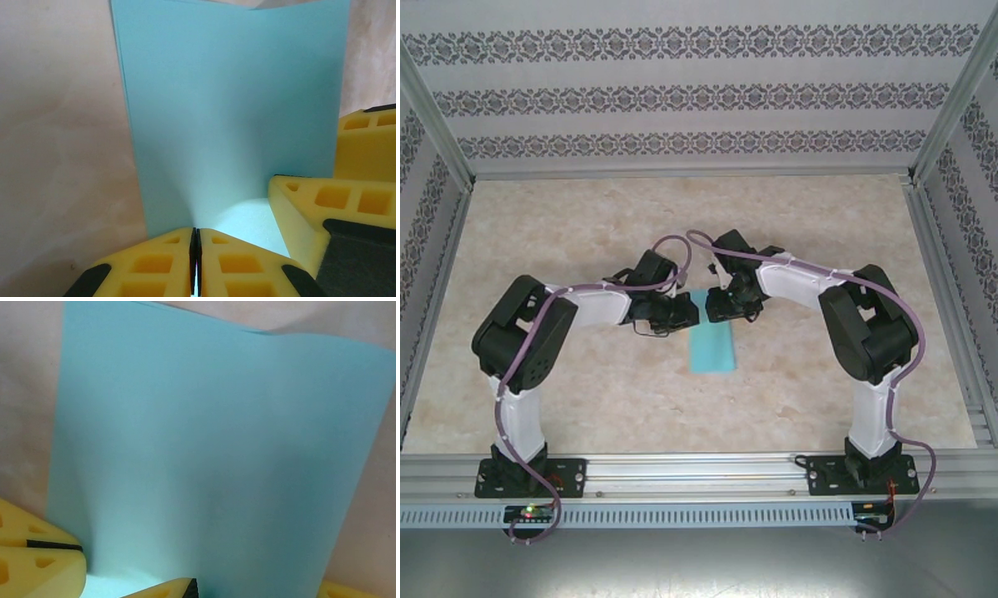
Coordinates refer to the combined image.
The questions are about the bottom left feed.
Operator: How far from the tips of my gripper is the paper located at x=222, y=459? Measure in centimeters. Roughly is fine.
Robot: 4
